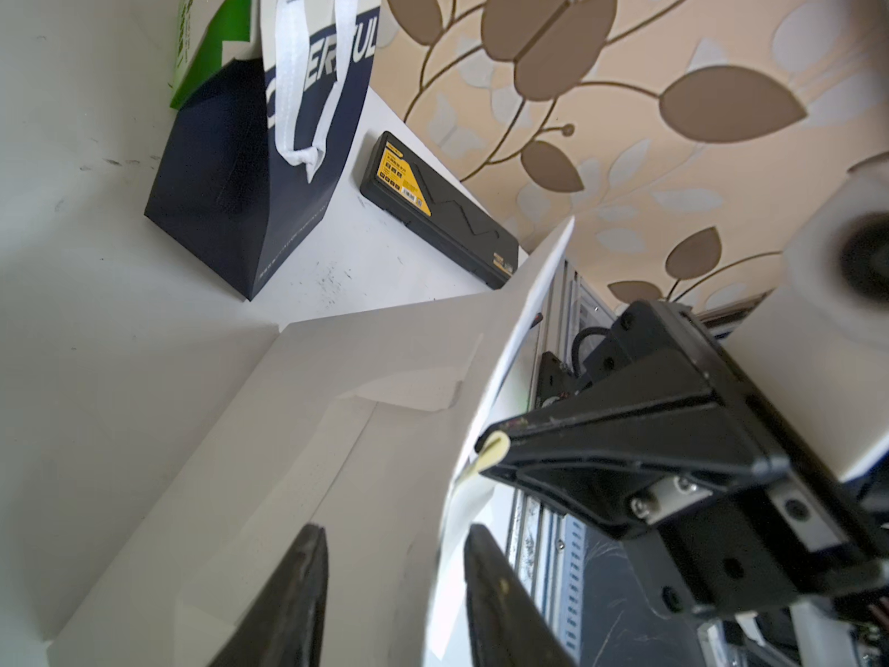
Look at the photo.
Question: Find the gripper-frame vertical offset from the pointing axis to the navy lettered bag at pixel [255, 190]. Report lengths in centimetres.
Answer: Jog 5.8 cm up.

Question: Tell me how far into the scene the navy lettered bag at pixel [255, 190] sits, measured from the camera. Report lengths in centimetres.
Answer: 22.5 cm or so.

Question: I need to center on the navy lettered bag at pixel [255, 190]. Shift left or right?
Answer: Easy: left.

